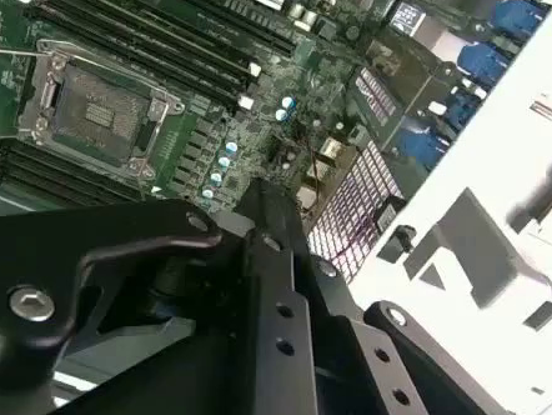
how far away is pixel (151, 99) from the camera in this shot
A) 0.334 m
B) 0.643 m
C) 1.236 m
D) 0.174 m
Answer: A
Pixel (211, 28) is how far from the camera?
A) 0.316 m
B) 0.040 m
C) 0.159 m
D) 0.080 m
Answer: A
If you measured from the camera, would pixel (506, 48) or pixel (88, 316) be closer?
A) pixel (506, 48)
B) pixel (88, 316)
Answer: B
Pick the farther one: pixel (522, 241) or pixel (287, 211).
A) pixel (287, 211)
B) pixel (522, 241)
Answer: B
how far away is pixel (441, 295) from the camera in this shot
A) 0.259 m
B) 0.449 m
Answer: B
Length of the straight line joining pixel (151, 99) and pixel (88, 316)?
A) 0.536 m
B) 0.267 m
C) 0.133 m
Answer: B
